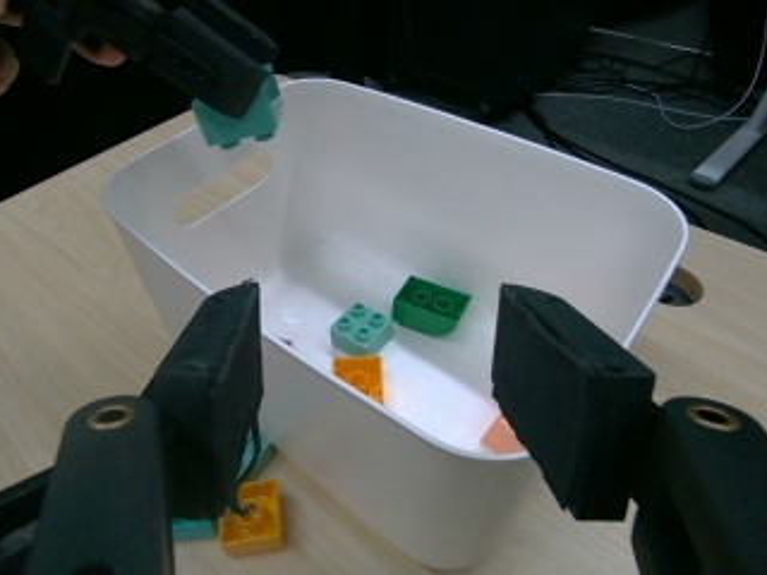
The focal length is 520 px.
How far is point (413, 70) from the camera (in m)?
1.844
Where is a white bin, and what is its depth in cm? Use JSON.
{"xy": [389, 192], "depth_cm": 37.2}
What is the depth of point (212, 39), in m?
0.186
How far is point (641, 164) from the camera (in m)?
1.591
